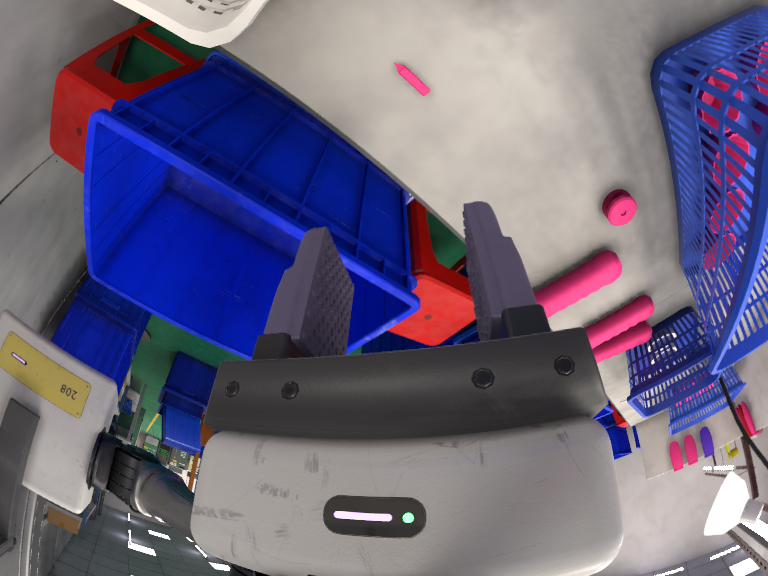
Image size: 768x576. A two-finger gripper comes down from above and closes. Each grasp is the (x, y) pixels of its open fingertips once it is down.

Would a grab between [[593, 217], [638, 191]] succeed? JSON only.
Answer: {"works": true}

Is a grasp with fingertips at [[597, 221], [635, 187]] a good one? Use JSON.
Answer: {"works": true}

